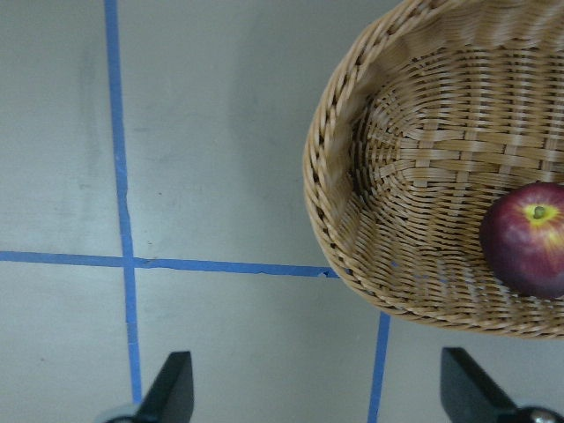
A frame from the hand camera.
Looking at the gripper, is the maroon apple off to its left or its right?
right
How far in front of the end effector tip, along its axis, is the maroon apple, in centimetres? No need to be exact.
13
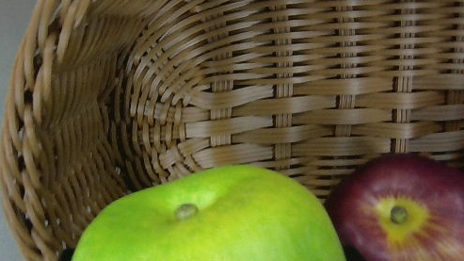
Looking at the gripper, is the maroon apple off to its left or its right?
right
How far in front of the end effector tip, along its axis, is the maroon apple, in centimetres? No need to be exact.
3
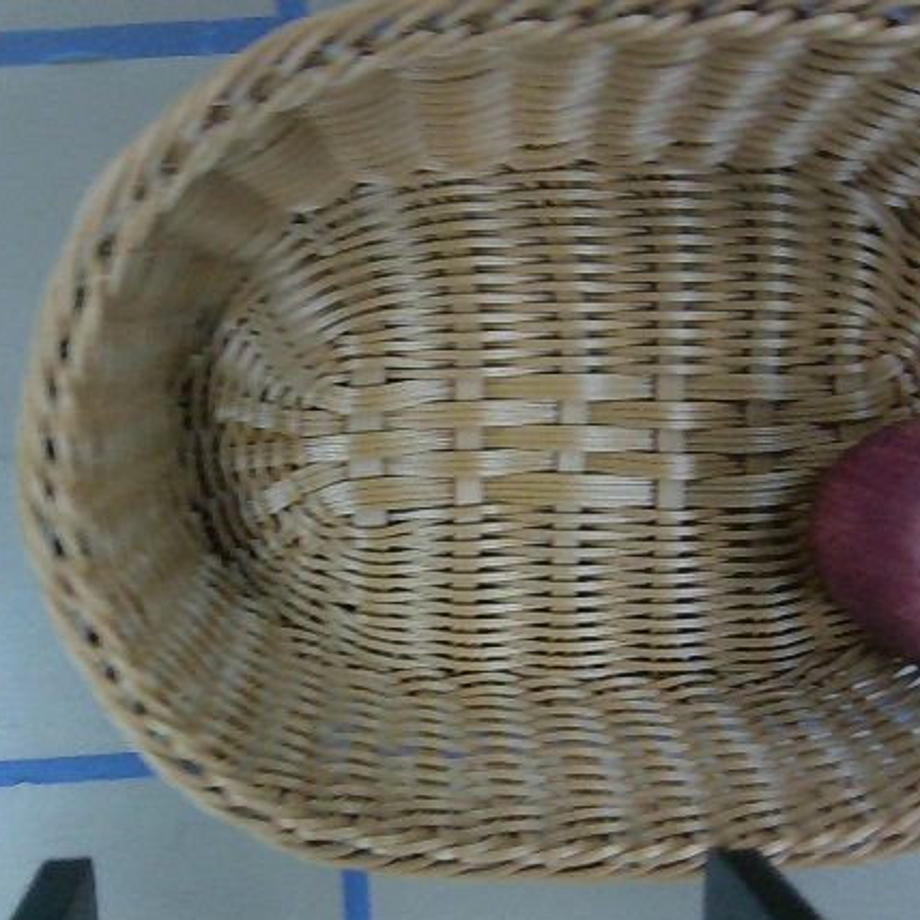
Looking at the gripper, is the maroon apple off to its left or its right?
right
How far in front of the end effector tip, along its axis, is the maroon apple, in centimetres? No need to be exact.
13
